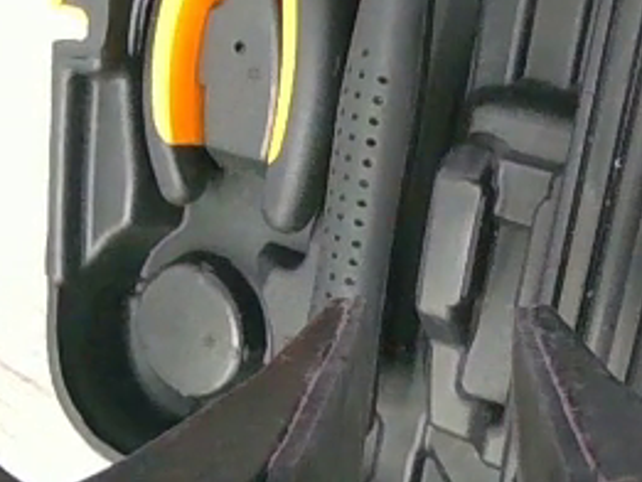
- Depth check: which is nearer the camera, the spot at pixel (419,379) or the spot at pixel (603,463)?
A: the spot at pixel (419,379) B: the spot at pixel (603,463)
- B
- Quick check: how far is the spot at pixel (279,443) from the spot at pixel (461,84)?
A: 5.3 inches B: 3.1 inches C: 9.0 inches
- A
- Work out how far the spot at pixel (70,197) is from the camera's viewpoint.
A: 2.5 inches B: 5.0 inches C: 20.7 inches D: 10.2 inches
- D
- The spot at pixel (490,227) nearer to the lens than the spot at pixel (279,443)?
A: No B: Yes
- A
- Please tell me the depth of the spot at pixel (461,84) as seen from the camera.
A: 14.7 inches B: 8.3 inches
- B
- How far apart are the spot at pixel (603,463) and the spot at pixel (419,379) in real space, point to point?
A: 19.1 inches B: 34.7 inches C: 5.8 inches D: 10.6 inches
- C
